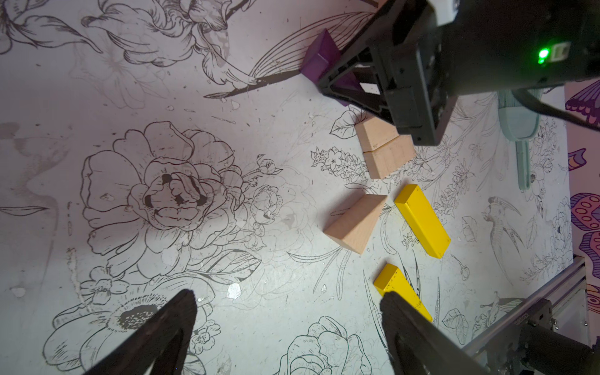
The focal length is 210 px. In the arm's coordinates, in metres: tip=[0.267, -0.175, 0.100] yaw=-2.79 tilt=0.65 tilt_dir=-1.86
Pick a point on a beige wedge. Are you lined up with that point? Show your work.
Beige wedge: at (356, 222)
Spot straight below the gripper: (246, 251)
Gap right in the picture: about 0.095 m
Gap up in the picture: about 0.021 m
Picture right, in the arm's axes = (cos(yaw), sin(yaw)) = (cos(-2.79), sin(-2.79)) = (-0.939, -0.344)
Picture up, in the arm's axes = (-sin(yaw), cos(yaw)) = (0.344, -0.939)
Move = gap right * picture right + gap up * picture up = 0.095 * (-0.939, -0.344) + 0.021 * (0.344, -0.939) = (-0.082, -0.052) m
Target = tip + move = (0.267, -0.175) + (-0.082, -0.052) = (0.185, -0.227) m
Length of the move = sqrt((-0.082)^2 + (-0.052)^2) = 0.097 m
Lined up (within 0.02 m)? 0.097 >= 0.02, so no
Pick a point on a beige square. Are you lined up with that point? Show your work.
Beige square: at (384, 149)
Spot straight below the gripper: (246, 251)
Gap right in the picture: about 0.141 m
Gap up in the picture: about 0.088 m
Picture right, in the arm's axes = (cos(yaw), sin(yaw)) = (cos(-2.79), sin(-2.79)) = (-0.939, -0.344)
Picture up, in the arm's axes = (-sin(yaw), cos(yaw)) = (0.344, -0.939)
Move = gap right * picture right + gap up * picture up = 0.141 * (-0.939, -0.344) + 0.088 * (0.344, -0.939) = (-0.102, -0.131) m
Target = tip + move = (0.267, -0.175) + (-0.102, -0.131) = (0.165, -0.306) m
Length of the move = sqrt((-0.102)^2 + (-0.131)^2) = 0.166 m
Lined up (within 0.02 m)? 0.166 >= 0.02, so no
